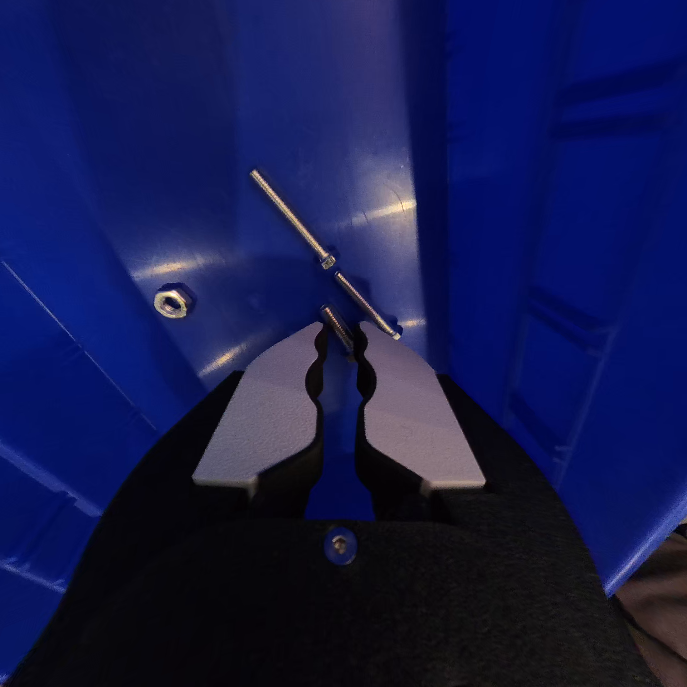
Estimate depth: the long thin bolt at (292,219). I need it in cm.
11.2 centimeters
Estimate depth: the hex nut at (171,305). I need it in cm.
13.2 centimeters
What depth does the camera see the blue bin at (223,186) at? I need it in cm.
11.0 centimeters
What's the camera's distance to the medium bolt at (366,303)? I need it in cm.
13.5 centimeters
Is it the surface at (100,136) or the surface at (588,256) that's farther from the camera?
the surface at (100,136)
